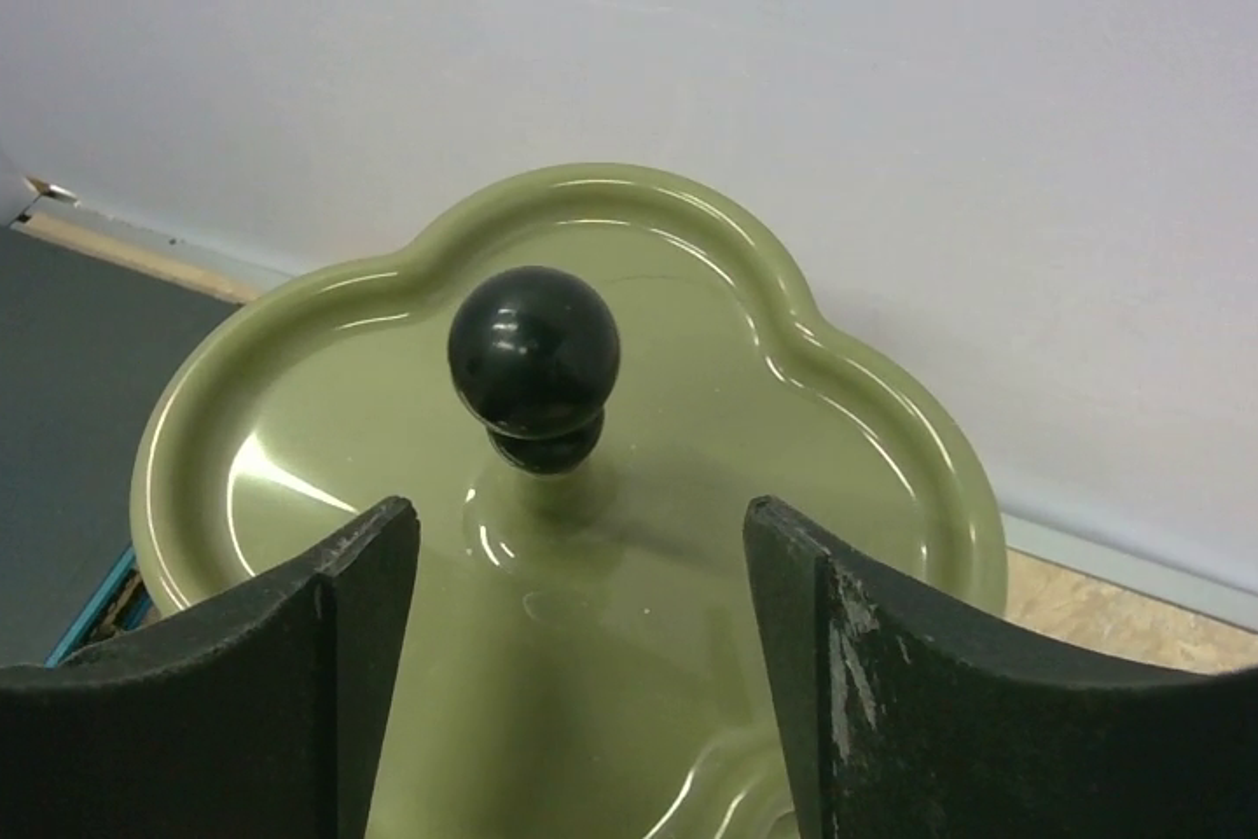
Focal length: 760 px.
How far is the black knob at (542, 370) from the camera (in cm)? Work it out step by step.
Physical size ≈ 3.0 cm
Edges: (448, 343), (611, 390)
Size in the image = √((611 - 448)² + (390 - 343)²) = 170 px
Depth = focal length · physical size / size in the image = 760 · 3.0 / 170 = 13.4 cm
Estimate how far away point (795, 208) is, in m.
0.352
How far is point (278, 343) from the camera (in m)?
0.200
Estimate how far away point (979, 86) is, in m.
0.275
